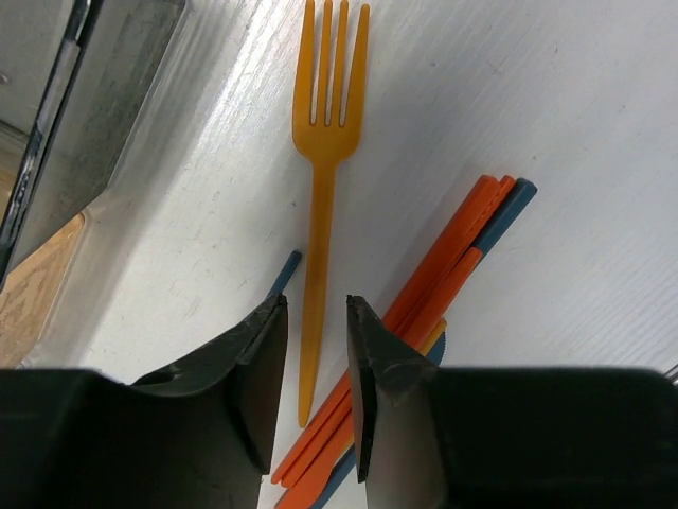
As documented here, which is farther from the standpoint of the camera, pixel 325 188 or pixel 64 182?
pixel 325 188

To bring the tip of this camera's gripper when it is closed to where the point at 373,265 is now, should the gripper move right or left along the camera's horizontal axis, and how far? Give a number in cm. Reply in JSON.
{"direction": "right", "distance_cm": 2.2}

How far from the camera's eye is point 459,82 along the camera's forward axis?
0.133m

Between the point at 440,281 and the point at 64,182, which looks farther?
the point at 440,281

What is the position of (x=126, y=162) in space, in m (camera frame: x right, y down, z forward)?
(-0.069, -0.032, 0.140)

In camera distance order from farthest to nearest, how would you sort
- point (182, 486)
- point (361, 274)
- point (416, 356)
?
1. point (361, 274)
2. point (416, 356)
3. point (182, 486)

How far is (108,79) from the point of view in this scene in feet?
0.297

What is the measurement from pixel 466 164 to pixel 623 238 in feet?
0.245

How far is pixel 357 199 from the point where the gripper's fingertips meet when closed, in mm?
41

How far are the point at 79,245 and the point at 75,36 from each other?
10.6 centimetres

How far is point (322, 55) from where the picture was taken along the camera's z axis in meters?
0.127

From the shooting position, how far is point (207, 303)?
0.168 metres

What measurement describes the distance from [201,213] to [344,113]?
62 millimetres

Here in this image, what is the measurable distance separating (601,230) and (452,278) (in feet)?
0.204

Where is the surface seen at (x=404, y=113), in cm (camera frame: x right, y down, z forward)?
(2.4, -4.8, 13.7)

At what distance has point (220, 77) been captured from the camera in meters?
0.129

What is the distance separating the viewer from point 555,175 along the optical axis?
0.491 feet

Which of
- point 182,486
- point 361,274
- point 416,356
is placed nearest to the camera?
point 182,486

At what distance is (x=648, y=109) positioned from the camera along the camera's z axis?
0.459 feet

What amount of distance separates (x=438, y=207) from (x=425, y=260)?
22 millimetres

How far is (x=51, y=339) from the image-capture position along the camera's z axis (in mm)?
173

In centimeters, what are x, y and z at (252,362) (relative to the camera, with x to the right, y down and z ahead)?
(-1.6, 2.2, 8.7)

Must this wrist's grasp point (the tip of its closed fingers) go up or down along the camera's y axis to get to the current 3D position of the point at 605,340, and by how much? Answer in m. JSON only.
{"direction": "down", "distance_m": 0.021}

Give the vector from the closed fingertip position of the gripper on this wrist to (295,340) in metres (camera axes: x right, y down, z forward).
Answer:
(-0.010, 0.019, 0.029)

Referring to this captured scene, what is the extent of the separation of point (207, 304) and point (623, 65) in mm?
170

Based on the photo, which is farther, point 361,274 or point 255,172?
point 361,274

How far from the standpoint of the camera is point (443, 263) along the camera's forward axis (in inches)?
6.26
